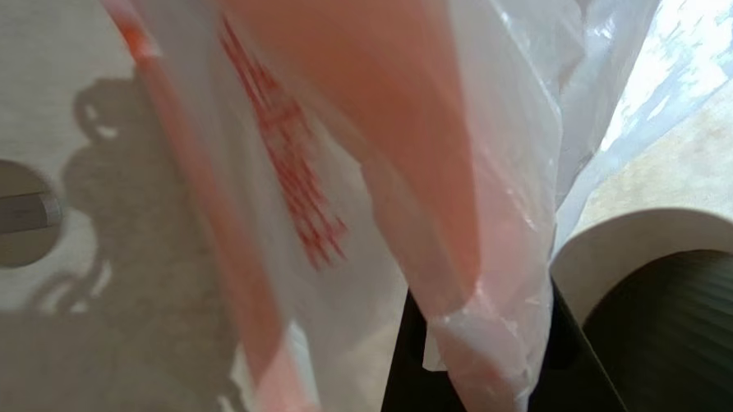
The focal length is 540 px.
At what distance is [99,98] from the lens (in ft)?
1.055

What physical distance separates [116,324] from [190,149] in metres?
0.119

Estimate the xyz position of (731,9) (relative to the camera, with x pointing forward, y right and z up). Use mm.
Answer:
(338, 241, 131)

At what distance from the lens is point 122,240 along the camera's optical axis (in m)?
0.337

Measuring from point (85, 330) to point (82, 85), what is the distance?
14.6 centimetres

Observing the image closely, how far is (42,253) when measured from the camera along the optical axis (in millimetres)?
332

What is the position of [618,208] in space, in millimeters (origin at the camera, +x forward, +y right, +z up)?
(368, 180, -2)

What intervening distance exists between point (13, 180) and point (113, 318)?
0.096 metres

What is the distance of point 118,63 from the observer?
12.56 inches

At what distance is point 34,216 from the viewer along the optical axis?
0.328 meters

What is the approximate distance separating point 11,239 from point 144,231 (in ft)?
0.233

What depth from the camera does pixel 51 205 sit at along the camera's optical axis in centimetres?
32.8

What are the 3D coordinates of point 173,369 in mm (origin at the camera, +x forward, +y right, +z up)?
(356, -123, -106)

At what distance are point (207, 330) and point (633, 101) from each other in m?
0.315

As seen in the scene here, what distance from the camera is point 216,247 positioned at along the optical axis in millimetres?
345

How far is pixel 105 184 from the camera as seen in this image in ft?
1.083

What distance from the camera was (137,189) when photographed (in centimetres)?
33.3
